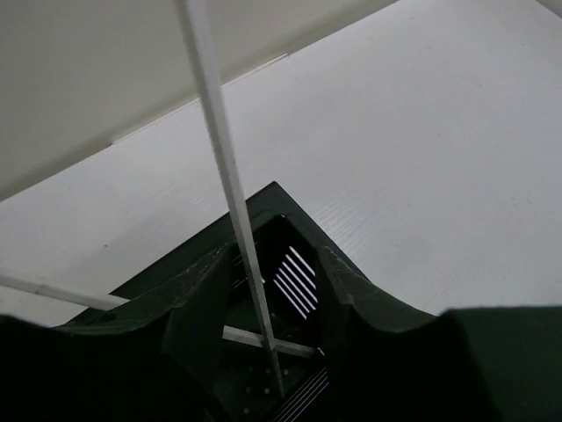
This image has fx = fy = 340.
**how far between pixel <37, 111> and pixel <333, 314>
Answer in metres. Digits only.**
0.264

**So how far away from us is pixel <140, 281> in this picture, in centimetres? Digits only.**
14.1

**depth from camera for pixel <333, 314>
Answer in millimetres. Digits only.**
100

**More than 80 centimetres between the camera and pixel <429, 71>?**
No

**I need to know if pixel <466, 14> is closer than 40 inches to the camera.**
Yes

